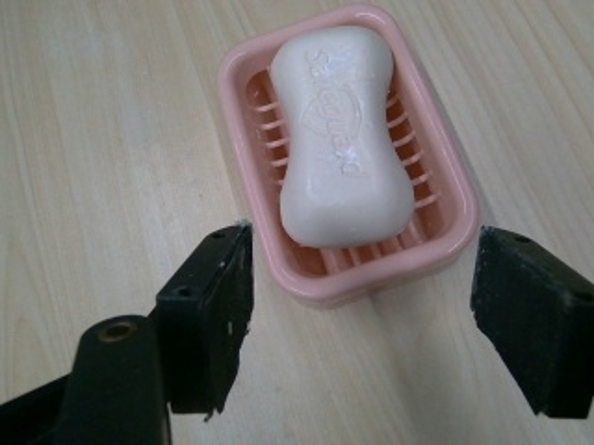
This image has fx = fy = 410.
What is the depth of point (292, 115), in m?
0.156
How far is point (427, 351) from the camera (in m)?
0.172
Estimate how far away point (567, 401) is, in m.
0.071
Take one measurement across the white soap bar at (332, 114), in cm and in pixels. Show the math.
Real size ≈ 8.6 cm
Edge pixels: (319, 31), (354, 247)
Size in pixels = sqrt((354 - 319)^2 + (247 - 31)^2) = 219 px
